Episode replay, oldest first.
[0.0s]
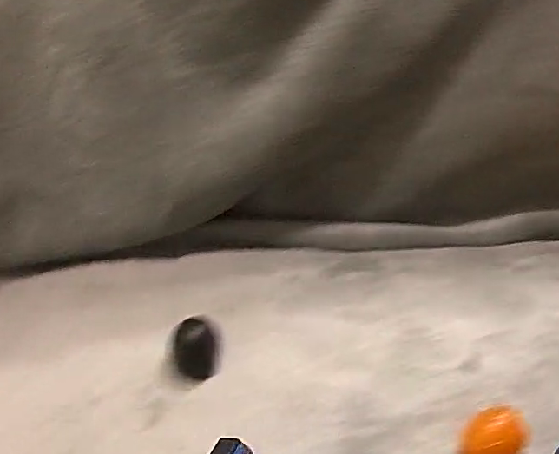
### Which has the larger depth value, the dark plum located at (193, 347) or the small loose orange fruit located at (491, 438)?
dark plum

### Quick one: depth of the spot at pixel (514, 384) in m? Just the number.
0.223

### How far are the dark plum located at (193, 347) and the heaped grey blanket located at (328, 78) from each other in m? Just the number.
0.146

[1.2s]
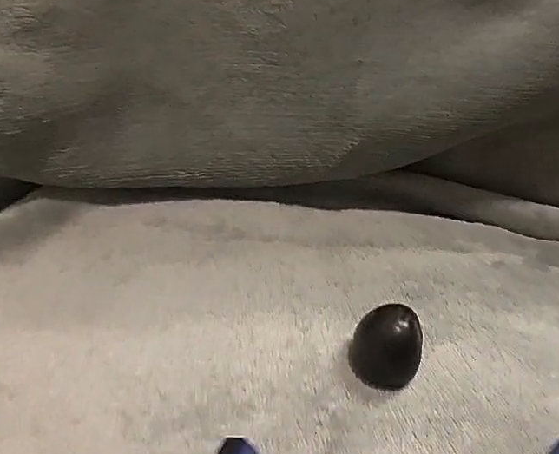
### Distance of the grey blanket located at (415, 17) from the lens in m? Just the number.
0.189

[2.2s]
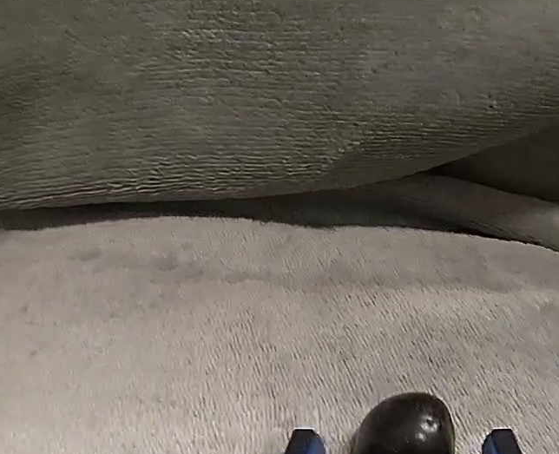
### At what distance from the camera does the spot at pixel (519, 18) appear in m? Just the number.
0.123

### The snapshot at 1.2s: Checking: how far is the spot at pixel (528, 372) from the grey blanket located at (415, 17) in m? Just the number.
0.141

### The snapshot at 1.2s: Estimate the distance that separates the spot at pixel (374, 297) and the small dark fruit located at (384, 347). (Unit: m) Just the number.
0.038

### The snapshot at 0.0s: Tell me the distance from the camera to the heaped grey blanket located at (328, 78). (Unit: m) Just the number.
0.264

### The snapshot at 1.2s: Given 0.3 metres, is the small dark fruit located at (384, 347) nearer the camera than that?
yes

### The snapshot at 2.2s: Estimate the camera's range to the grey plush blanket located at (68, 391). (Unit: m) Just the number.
0.129

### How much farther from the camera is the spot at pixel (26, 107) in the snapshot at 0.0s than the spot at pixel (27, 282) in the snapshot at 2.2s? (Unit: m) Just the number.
0.115

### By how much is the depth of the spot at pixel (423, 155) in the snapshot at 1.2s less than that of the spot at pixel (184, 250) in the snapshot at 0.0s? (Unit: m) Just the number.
0.095

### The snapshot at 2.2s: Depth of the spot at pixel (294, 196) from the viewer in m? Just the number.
0.178

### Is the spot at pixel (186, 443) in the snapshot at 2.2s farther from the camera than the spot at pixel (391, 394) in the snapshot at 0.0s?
no

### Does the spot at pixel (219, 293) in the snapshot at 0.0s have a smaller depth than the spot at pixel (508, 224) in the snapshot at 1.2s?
no

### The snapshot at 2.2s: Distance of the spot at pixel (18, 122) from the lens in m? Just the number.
0.144

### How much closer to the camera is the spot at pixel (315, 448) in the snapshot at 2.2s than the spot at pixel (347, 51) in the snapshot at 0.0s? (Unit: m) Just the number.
0.150

